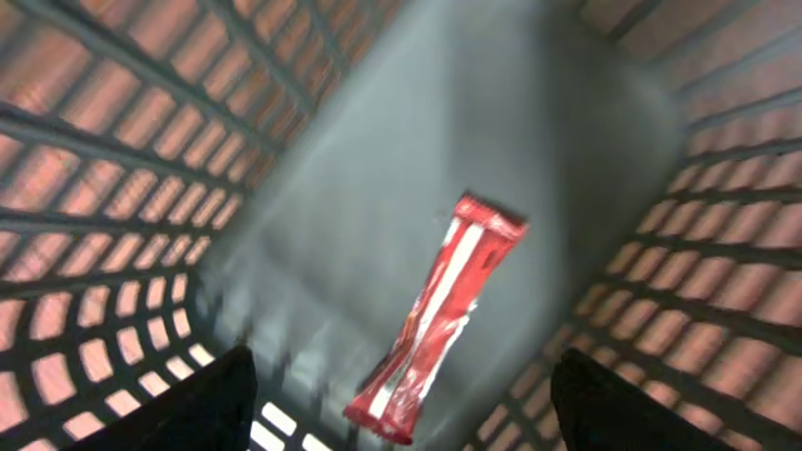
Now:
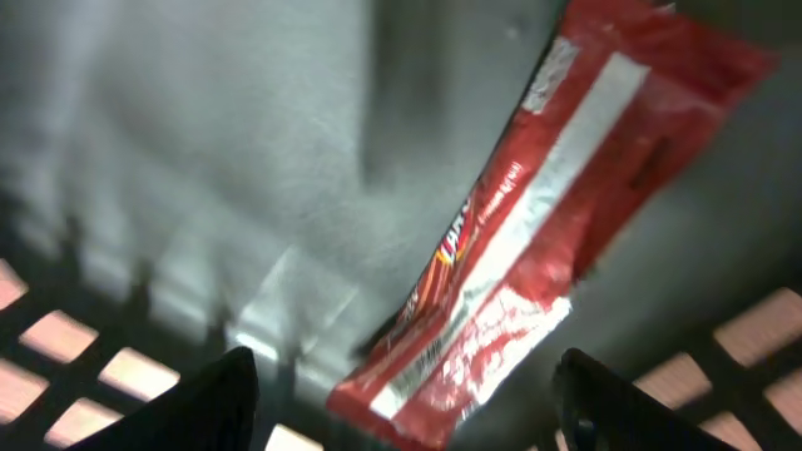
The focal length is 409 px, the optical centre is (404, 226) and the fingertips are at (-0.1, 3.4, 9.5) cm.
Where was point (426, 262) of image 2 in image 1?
[403, 321]
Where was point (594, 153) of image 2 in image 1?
[468, 257]
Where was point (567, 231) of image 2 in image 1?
[461, 287]
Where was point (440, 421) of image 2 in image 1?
[408, 410]
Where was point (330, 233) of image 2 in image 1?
[355, 307]
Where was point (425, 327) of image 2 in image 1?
[403, 349]
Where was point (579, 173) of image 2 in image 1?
[463, 265]
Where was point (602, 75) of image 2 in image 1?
[469, 231]
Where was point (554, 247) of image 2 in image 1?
[457, 295]
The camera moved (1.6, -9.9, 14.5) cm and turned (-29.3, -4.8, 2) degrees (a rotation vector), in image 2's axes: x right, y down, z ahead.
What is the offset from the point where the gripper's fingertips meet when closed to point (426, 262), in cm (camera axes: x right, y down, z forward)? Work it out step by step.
Same point in image 1: (403, 321)
Lens distortion: small
Without the rotation = (403, 321) rotated by (29.3, 4.8, -2) degrees = (438, 106)
Disparity in y = 106 - 262 = -156 px
Pixels from centre = 106 - 226 = -120 px
Depth = (focal length * move down - pixels from centre * move ahead) / disparity = (409 * (-9.9) - (-120) * 14.5) / (-156) = (-4049.1 - (-1740)) / (-156) = -2309.1 / (-156) = 14.8 cm
Right of the camera = (x - centre x) * depth / focal length = (426 - 404) * 14.8 / 409 = 0.8 cm
Down from the camera = (y - centre y) * depth / focal length = (262 - 226) * 14.8 / 409 = 1.3 cm
From the fingertips = (right, down, depth) - fingertips = (0.8, 1.3, 14.8) - (-0.1, 3.4, 9.5) = (0.9, -2.1, 5.3) cm
If I closed now, would that point be between the fingertips? no
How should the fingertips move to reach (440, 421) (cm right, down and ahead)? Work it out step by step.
Same point in image 1: (408, 410)
Lens distortion: small
Without the rotation = (408, 410) rotated by (29.3, 4.8, -2) degrees = (444, 189)
Disparity in y = 189 - 421 = -232 px
Pixels from centre = 189 - 226 = -37 px
Depth = (focal length * move down - pixels from centre * move ahead) / disparity = (409 * (-9.9) - (-37) * 14.5) / (-232) = (-4049.1 - (-536.5)) / (-232) = -3512.6 / (-232) = 15.1 cm
Right of the camera = (x - centre x) * depth / focal length = (440 - 404) * 15.1 / 409 = 1.3 cm
Down from the camera = (y - centre y) * depth / focal length = (421 - 226) * 15.1 / 409 = 7.2 cm
From the fingertips = (right, down, depth) - fingertips = (1.3, 7.2, 15.1) - (-0.1, 3.4, 9.5) = (1.4, 3.8, 5.6) cm
If I closed now, would that point be between the fingertips? no
